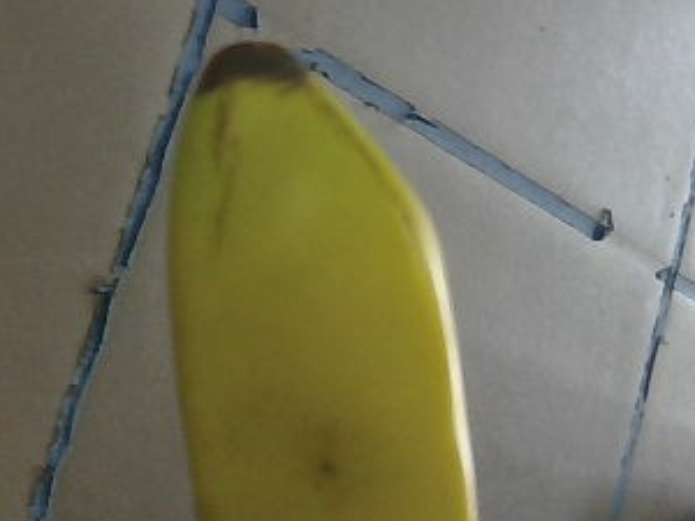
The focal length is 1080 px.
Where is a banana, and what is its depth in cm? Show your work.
Location: (316, 350)
Edges: (178, 385), (454, 349)
Size in the image = sqrt((454 - 178)^2 + (385 - 349)^2) = 278 px
Real size: about 3.1 cm
Distance = focal length * real size / size in the image = 1080 * 3.1 / 278 = 12.0 cm
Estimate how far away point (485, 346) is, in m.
0.522
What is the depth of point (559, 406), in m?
0.574
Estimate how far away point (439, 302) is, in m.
0.121
